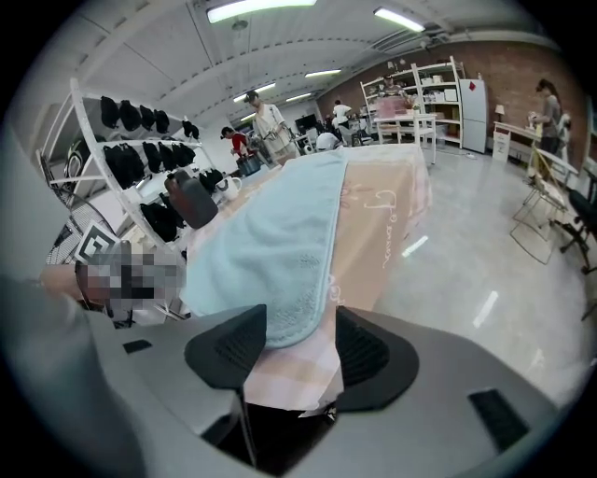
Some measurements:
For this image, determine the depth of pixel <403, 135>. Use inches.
60.6 inches
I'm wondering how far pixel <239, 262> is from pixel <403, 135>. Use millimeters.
2600 millimeters
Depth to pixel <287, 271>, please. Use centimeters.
15.6 centimeters
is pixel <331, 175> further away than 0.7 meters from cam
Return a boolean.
False
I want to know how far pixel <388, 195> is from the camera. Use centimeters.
19.9 centimeters
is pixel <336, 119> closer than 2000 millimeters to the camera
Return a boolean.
False
